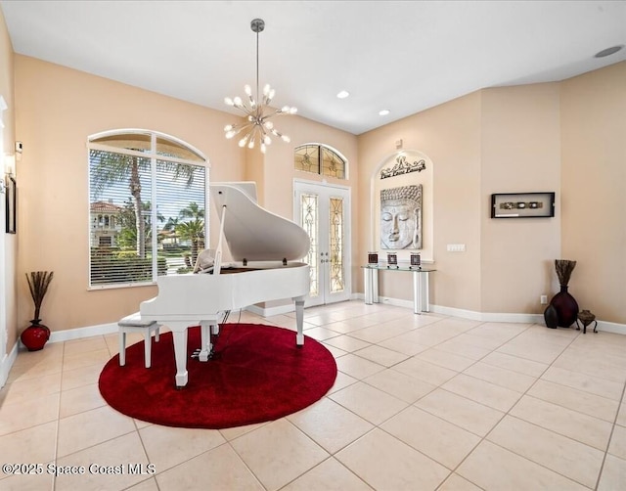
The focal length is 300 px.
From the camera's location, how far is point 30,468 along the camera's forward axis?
5.41 ft

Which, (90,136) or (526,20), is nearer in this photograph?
(526,20)

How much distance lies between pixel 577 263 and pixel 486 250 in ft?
3.89

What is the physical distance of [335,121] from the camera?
228 inches

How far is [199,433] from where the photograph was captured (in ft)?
6.38

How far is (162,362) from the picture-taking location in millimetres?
3051

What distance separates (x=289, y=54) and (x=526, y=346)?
14.8 ft

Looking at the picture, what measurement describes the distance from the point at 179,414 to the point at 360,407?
1.32 meters

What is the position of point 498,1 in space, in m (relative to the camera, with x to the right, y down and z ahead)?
(1.79, -2.36, 2.87)

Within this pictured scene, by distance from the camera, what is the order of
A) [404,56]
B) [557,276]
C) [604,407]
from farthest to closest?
1. [557,276]
2. [404,56]
3. [604,407]

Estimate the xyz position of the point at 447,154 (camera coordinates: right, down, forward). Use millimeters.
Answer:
(2283, -1553, 5043)

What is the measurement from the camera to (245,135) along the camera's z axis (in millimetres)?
5375

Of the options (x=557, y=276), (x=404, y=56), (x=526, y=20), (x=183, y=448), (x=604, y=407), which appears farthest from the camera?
(x=557, y=276)

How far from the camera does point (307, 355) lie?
3270 millimetres

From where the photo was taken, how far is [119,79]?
416 centimetres

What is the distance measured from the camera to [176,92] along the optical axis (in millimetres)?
4539

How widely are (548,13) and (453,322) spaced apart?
3.87 metres

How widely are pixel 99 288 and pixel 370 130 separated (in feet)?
18.2

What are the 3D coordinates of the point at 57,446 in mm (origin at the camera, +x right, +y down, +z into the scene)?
(-1574, 1237, 1828)

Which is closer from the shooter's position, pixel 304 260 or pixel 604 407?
pixel 604 407

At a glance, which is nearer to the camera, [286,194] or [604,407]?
[604,407]

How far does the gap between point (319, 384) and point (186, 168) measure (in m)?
3.97

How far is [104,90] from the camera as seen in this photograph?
13.4ft
